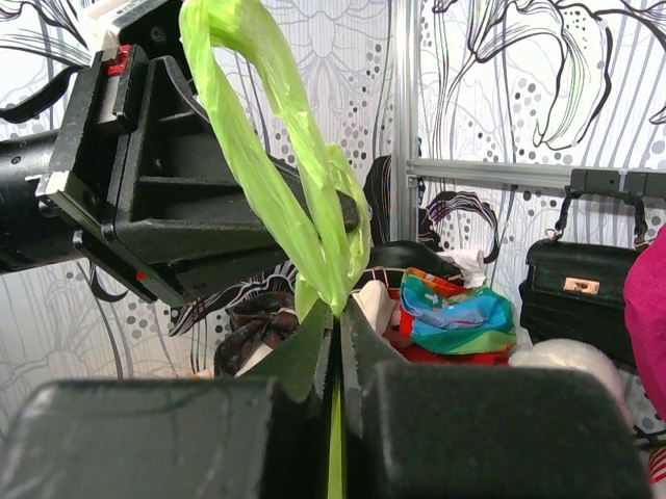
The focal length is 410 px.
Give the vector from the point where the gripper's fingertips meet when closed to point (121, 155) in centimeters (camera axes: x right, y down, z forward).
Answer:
(-8.5, -5.8, 1.0)

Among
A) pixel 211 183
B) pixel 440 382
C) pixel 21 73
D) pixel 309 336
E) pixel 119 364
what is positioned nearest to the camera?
pixel 440 382

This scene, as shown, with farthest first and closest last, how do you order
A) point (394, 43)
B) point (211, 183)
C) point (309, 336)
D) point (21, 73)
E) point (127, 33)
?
point (394, 43), point (21, 73), point (127, 33), point (211, 183), point (309, 336)

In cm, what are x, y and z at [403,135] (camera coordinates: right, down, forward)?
(14.6, -25.4, 85.7)

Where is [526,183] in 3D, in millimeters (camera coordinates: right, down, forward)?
(293, -110, 615)

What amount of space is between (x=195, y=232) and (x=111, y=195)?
0.034 m

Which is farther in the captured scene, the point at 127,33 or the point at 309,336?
the point at 127,33

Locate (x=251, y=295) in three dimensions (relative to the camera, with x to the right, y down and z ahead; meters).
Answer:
(-0.164, 0.080, 0.798)

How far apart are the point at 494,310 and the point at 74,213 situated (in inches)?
26.82

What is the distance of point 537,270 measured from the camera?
57.7 cm

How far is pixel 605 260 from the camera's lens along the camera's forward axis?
513mm

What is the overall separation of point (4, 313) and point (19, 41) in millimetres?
384

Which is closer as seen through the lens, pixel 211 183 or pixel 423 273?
pixel 211 183

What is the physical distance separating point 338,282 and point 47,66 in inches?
24.95

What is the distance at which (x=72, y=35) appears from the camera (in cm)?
55.1

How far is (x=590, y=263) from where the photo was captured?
52.5 centimetres

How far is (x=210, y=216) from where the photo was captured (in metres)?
0.161

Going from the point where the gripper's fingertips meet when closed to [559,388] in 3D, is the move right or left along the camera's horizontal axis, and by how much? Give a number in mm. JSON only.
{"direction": "right", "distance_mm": 19}

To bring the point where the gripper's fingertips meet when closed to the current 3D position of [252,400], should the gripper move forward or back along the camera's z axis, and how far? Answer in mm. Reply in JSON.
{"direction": "back", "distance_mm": 115}

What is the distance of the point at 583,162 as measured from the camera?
22.48 inches

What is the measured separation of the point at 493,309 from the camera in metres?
0.703

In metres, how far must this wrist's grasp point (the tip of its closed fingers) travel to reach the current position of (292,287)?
0.698

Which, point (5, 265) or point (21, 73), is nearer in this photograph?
point (5, 265)

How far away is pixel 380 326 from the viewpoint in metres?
0.639

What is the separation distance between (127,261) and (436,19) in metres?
0.781

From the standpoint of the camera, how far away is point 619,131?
0.525 m
